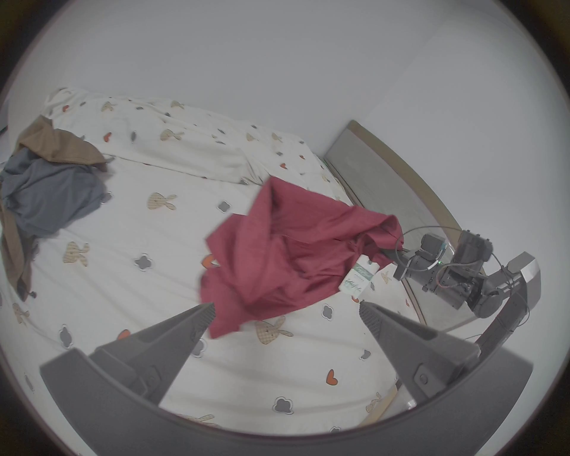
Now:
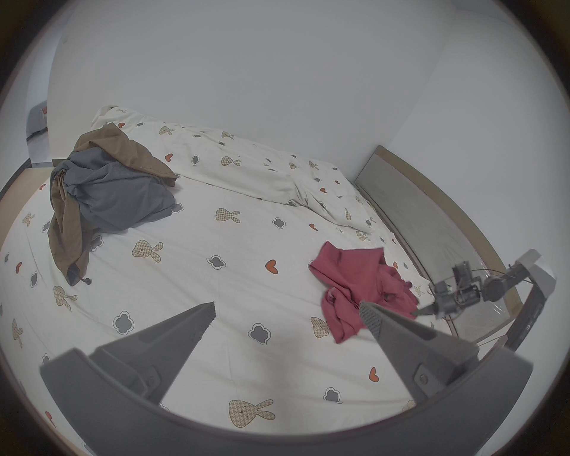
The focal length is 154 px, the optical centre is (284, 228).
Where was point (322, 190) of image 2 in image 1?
[283, 165]
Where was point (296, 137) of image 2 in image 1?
[259, 105]
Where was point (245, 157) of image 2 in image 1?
[191, 129]
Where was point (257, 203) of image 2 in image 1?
[200, 184]
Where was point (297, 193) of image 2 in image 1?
[249, 169]
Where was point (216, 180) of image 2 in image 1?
[155, 158]
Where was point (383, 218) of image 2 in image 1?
[352, 197]
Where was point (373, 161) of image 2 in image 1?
[345, 136]
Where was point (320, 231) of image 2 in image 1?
hidden
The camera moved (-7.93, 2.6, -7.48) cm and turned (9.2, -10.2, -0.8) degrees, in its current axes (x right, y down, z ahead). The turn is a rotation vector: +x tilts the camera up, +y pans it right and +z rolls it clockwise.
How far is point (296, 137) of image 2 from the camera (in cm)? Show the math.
Same point in image 1: (259, 105)
Lens distortion: too large to triangulate
Depth ≈ 96.6 cm
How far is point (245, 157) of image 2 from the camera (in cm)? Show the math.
Same point in image 1: (191, 129)
Lens distortion: too large to triangulate
Depth ≈ 64.1 cm
